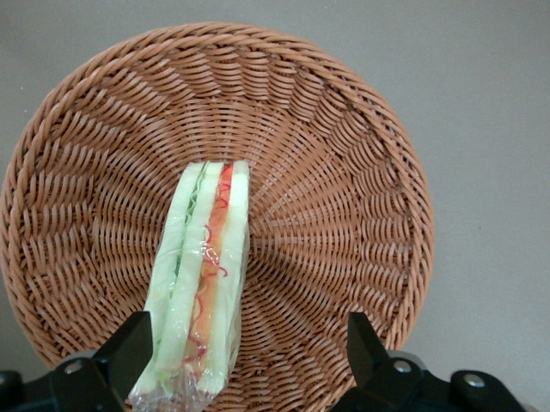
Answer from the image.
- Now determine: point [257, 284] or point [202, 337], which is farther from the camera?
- point [257, 284]
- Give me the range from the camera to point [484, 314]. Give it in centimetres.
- 29.6 centimetres
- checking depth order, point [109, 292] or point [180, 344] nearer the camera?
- point [180, 344]
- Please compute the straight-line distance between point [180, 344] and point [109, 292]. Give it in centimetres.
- 13.4 centimetres
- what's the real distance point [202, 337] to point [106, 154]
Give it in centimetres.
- 16.5 centimetres
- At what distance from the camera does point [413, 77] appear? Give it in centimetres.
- 27.0 centimetres
